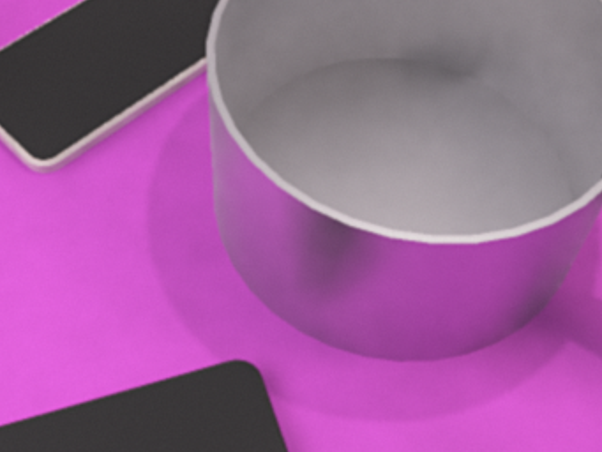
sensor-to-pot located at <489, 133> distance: 53.9 cm
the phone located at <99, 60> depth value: 54.4 cm
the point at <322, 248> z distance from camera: 41.9 cm
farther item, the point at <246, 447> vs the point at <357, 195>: The point at <357, 195>
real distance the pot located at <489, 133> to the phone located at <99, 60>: 18.7 cm
